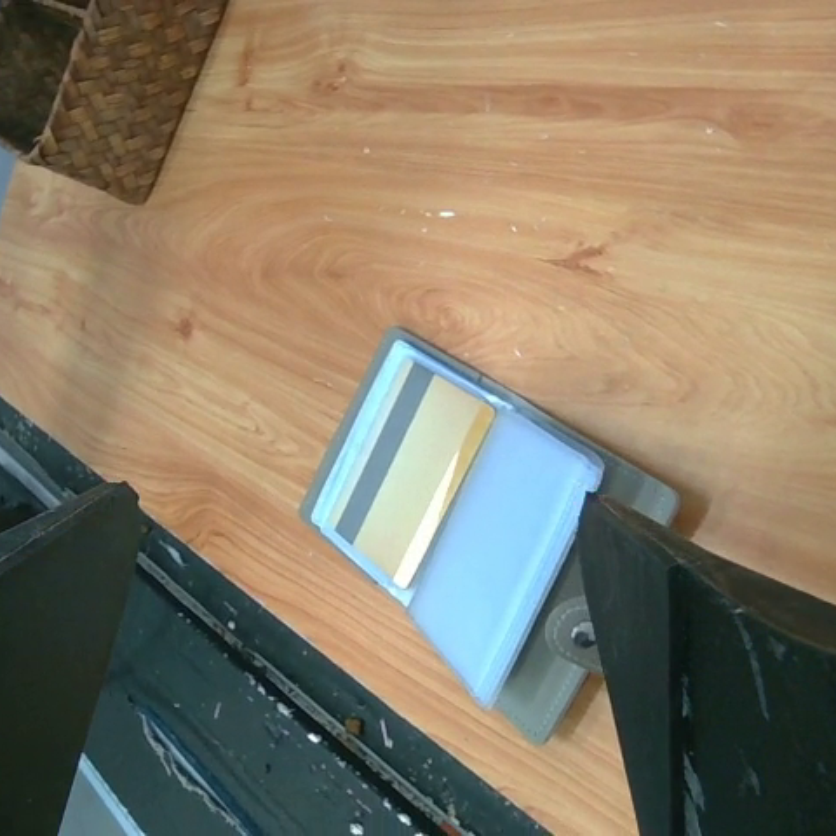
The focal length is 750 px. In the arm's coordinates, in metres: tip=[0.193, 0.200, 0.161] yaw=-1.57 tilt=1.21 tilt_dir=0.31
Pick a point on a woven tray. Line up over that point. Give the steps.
Woven tray: pixel (67, 74)
Going straight down, the gripper lands at: (642, 535)
Error right in the picture ≈ -0.294 m
Error up in the picture ≈ 0.281 m
Picture right, in the arm's axes = (cos(yaw), sin(yaw)) = (cos(-1.57), sin(-1.57)) = (0.001, -1.000)
Picture up, in the arm's axes = (-sin(yaw), cos(yaw)) = (1.000, 0.001)
Move = error right × picture right + error up × picture up = -0.294 × (0.001, -1.000) + 0.281 × (1.000, 0.001) = (0.281, 0.294) m
Goal = tip + move = (0.193, 0.200) + (0.281, 0.294) = (0.474, 0.494) m
Distance to move = √(0.281² + 0.294²) = 0.407 m
Lined up to begin with (within 0.02 m)? 0.407 ≥ 0.02, so no
